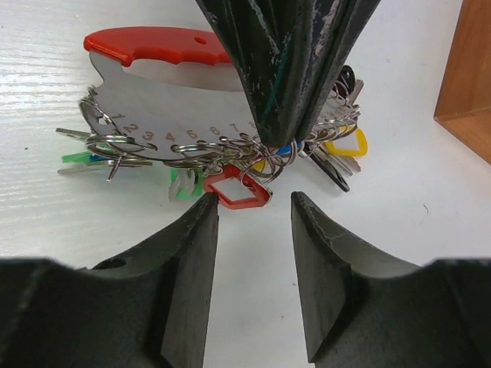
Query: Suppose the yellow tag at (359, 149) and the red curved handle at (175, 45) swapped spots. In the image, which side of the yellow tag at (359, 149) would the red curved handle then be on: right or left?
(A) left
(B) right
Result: (B)
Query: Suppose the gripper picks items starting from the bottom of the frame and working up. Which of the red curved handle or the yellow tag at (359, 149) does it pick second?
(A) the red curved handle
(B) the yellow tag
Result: (A)
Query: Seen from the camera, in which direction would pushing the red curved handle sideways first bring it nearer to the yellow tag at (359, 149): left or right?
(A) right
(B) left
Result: (A)
